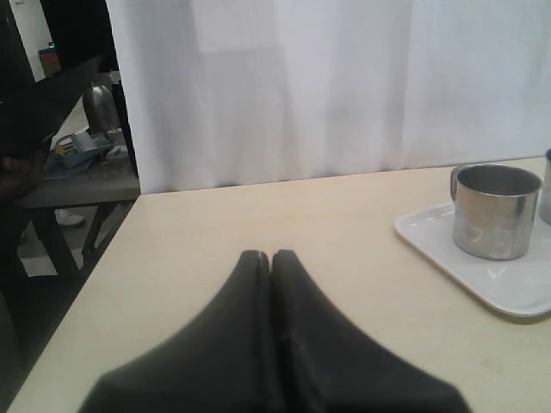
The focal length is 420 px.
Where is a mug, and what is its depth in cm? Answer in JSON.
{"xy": [494, 197], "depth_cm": 42.2}
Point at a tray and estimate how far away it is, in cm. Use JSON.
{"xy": [515, 287], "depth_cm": 41.3}
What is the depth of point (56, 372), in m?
0.381
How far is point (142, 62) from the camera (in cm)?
59.8
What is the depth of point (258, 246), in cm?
52.9
